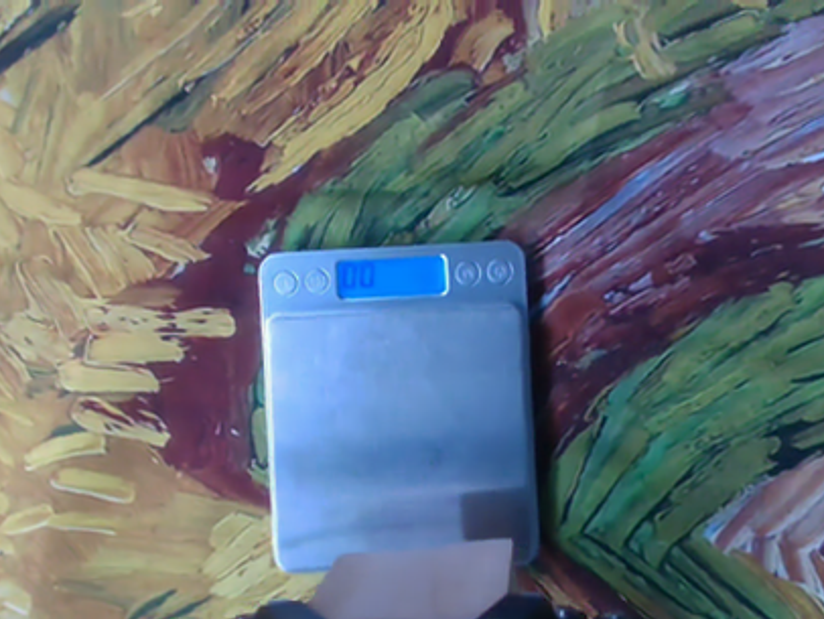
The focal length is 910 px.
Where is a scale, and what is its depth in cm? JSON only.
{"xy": [394, 323], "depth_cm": 34.3}
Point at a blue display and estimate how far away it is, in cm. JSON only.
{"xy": [370, 277], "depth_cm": 34.6}
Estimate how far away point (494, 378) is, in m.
0.341
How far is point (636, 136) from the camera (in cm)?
34.9
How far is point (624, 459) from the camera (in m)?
0.351
